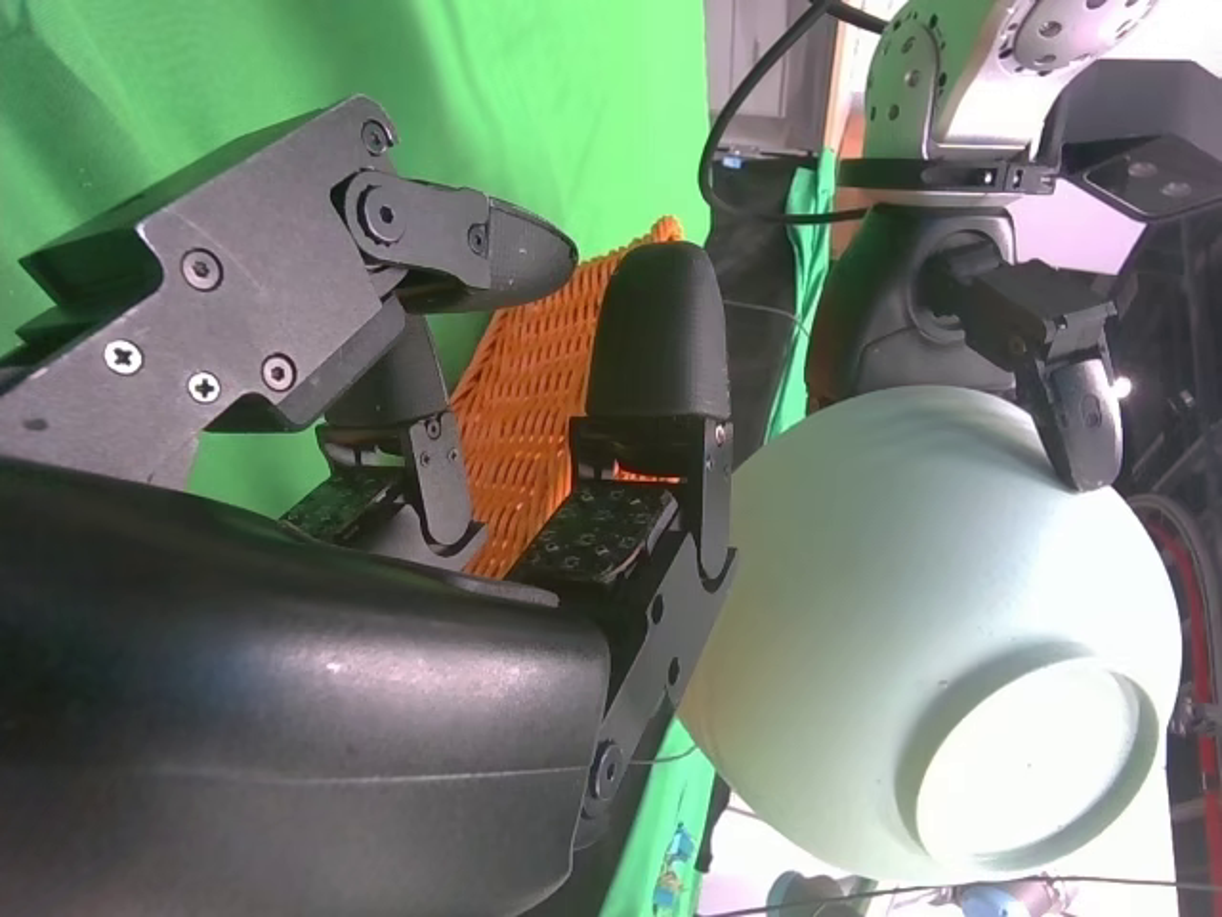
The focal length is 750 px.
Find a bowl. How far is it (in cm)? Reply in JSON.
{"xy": [936, 652], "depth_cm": 21.2}
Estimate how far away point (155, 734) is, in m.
0.057
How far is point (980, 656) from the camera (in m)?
0.210
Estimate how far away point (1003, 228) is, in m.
0.273
